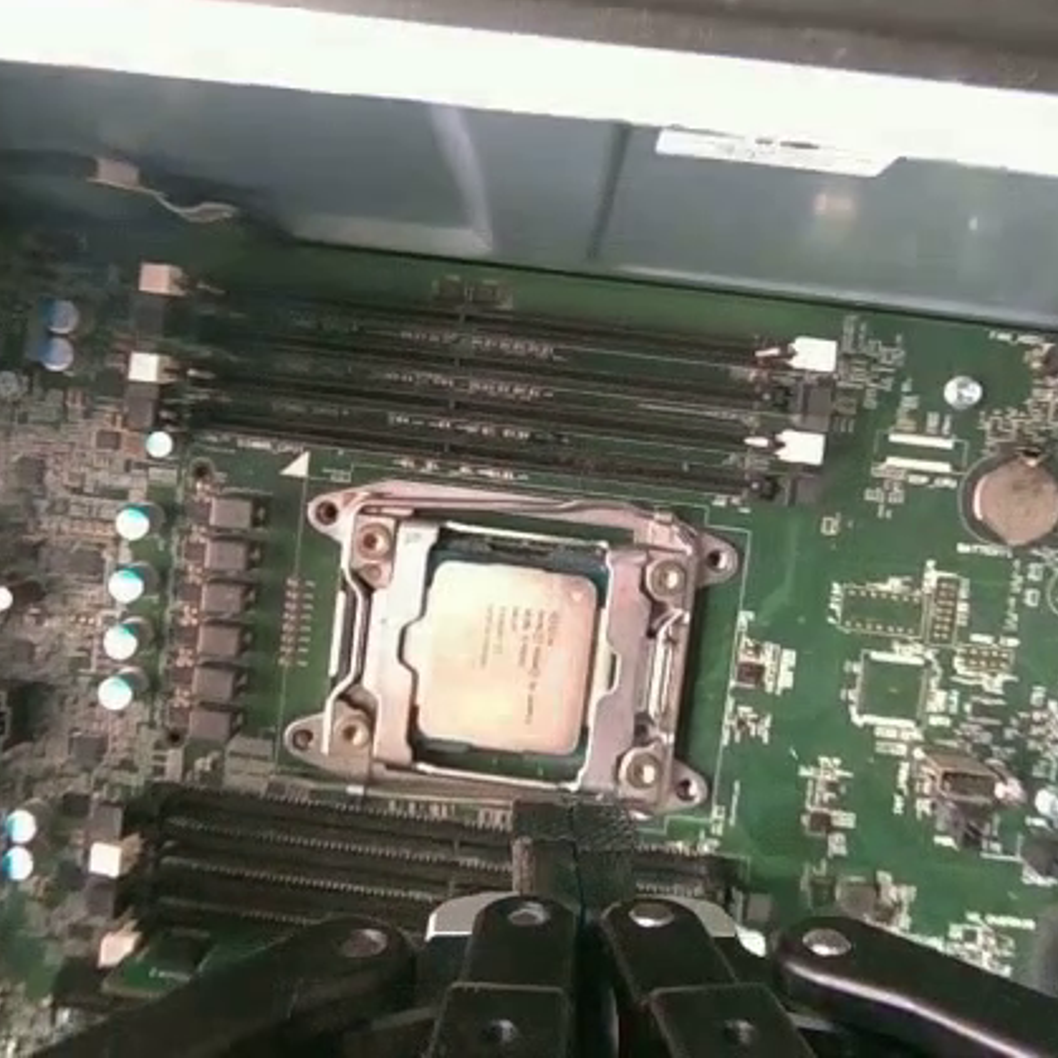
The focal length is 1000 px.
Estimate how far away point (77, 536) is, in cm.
24.8
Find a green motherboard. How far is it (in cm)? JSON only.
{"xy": [917, 683], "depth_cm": 24.1}
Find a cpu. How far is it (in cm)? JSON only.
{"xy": [501, 650], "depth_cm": 23.6}
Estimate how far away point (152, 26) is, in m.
0.092
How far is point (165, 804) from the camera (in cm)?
24.3
